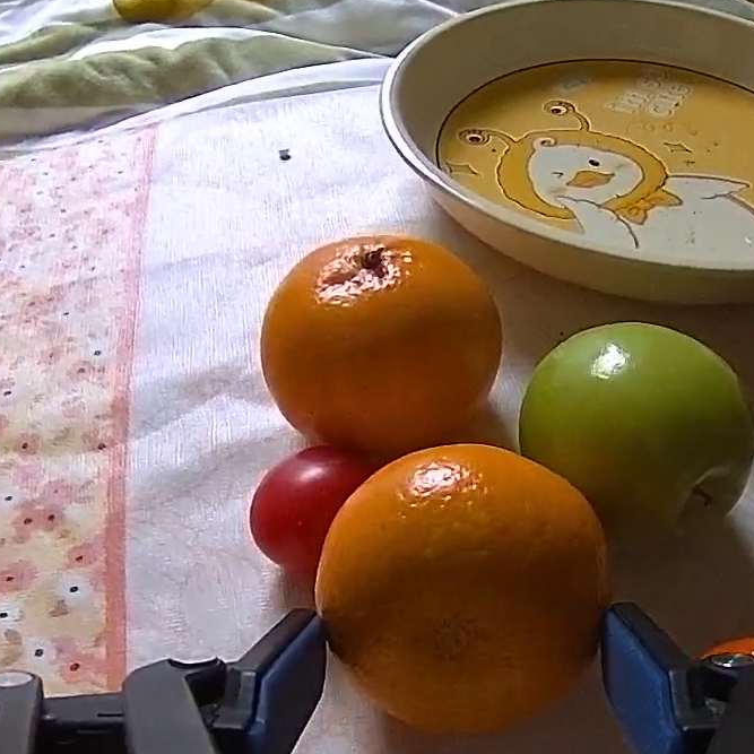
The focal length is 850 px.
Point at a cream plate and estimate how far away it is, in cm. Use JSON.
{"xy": [644, 148], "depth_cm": 31.4}
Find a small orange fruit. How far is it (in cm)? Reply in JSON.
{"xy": [462, 587], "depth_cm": 13.8}
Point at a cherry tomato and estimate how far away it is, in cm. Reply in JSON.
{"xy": [305, 490], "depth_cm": 19.0}
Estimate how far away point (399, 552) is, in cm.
14.1
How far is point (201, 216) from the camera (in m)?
0.30
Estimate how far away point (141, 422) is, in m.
0.23
